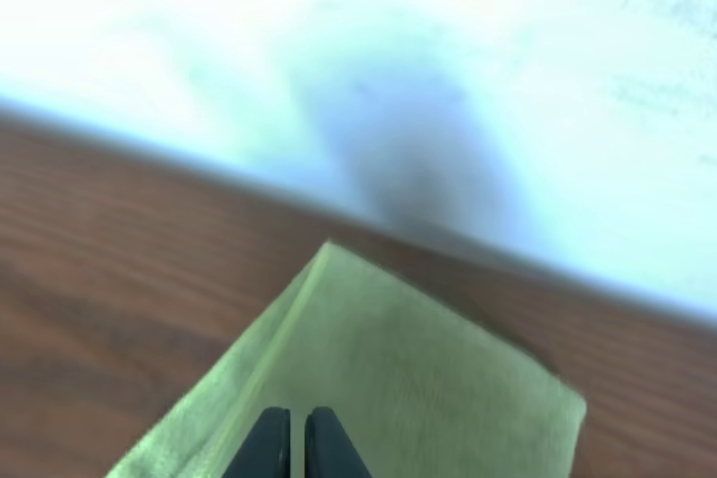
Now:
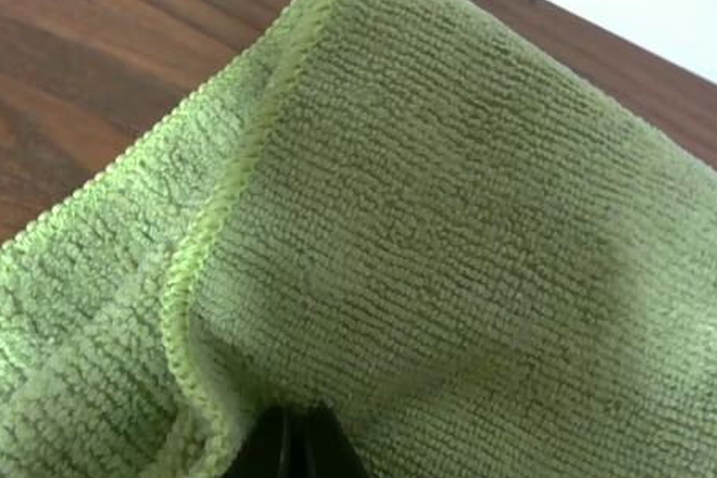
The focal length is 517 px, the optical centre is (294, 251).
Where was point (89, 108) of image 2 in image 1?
[189, 361]
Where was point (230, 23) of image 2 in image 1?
[257, 300]
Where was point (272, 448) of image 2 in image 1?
on the gripper
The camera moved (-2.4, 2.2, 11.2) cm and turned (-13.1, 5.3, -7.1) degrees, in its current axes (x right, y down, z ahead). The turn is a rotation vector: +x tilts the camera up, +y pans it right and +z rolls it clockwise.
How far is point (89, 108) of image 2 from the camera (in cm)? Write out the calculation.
Match in image 1: (189, 361)
Lens distortion: small
Without the rotation = (189, 361) rotated by (13.1, -5.3, 7.1) degrees = (135, 226)
Shift in y = 226 - 108 = 118 px
Pixels from centre = 226 - 251 = -25 px
Depth = (focal length * move down - pixels from centre * move ahead) / shift = (517 * 2.2 - (-25) * 11.2) / 118 = (1137.4 - (-280)) / 118 = 1417.4 / 118 = 12.0 cm
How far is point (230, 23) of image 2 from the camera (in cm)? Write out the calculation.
Match in image 1: (257, 300)
Lens distortion: small
Without the rotation = (257, 300) rotated by (13.1, -5.3, 7.1) degrees = (210, 173)
Shift in y = 173 - 23 = 150 px
Pixels from centre = 173 - 251 = -78 px
Depth = (focal length * move down - pixels from centre * move ahead) / shift = (517 * 2.2 - (-78) * 11.2) / 150 = (1137.4 - (-873.6)) / 150 = 2011 / 150 = 13.4 cm
